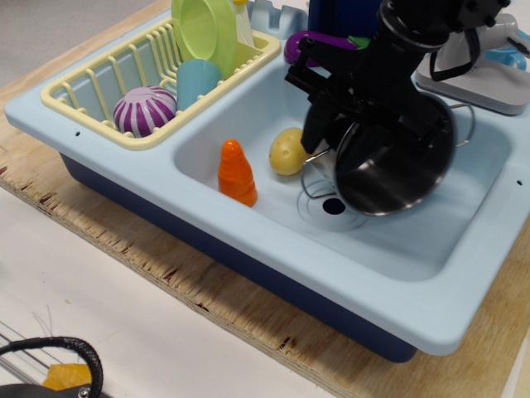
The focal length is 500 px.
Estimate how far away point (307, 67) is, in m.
0.316
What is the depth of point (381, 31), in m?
0.263
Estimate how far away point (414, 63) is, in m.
0.267
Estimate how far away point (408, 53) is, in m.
0.265
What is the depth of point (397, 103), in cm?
29.1
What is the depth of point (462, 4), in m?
0.232
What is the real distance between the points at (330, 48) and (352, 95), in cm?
3.2
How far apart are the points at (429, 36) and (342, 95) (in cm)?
6.8
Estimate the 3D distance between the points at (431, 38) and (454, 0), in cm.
2.2
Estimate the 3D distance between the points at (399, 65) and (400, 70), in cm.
0.3
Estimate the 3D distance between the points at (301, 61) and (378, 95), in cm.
5.2
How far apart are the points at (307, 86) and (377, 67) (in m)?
0.051
